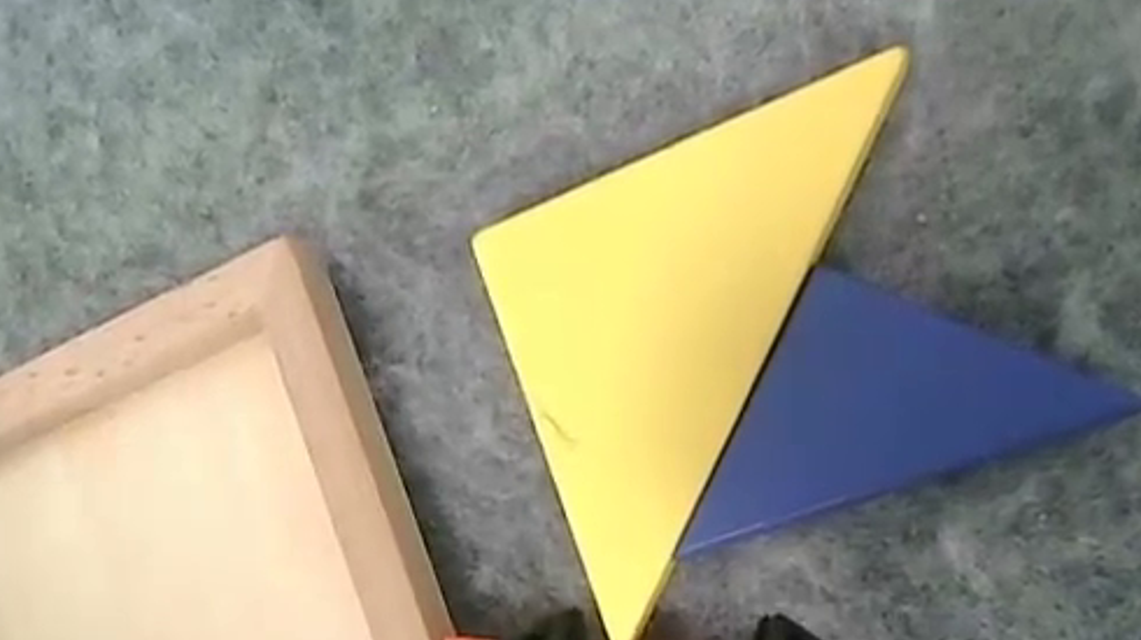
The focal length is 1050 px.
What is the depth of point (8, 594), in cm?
19.6
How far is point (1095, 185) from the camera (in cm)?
14.6
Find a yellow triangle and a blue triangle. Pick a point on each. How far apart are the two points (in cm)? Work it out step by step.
Yellow triangle: at (646, 285), depth ≈ 15.7 cm
Blue triangle: at (879, 399), depth ≈ 14.8 cm
Gap in the image plane ≈ 3.7 cm
Depth gap = 15.7 − 14.8 = 0.9 cm
Straight-line distance = √(gap in the image plane² + depth gap²) = √(3.7² + 0.9²) = 3.8 cm
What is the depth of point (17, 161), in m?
0.197
